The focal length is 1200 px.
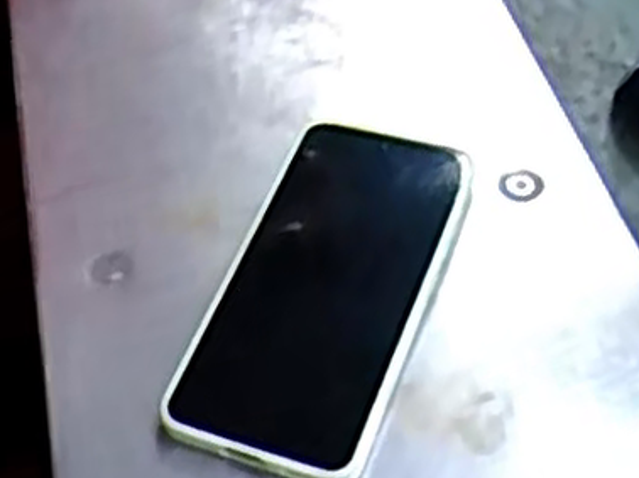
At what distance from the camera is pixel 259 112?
546mm

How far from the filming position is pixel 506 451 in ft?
1.421

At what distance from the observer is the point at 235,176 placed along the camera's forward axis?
520 millimetres

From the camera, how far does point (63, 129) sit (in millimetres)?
553

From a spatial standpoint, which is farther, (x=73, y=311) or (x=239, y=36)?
(x=239, y=36)

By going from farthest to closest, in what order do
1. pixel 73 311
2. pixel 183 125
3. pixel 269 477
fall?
pixel 183 125 > pixel 73 311 > pixel 269 477

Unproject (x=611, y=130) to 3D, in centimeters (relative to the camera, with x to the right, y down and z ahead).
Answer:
(13.0, -4.9, 56.0)

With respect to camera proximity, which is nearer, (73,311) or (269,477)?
(269,477)

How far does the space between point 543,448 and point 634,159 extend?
170 millimetres

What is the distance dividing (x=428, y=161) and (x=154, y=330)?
0.135 metres

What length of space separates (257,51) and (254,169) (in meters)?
0.080

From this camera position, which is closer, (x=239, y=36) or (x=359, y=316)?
(x=359, y=316)

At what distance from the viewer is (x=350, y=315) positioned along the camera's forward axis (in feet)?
1.487

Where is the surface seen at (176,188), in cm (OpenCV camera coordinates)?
(-6.3, -2.2, 52.4)

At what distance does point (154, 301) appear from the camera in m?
0.484

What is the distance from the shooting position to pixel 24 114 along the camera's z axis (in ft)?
1.846

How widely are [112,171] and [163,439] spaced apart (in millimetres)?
143

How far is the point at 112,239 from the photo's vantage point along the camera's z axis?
50.8 cm

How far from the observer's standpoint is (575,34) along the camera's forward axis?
0.602 m

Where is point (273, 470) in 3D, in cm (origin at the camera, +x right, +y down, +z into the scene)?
(-1.7, 8.1, 42.5)

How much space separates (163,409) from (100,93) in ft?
0.617

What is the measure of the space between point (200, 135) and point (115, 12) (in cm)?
10.9

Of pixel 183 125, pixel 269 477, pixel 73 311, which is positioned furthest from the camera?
pixel 183 125
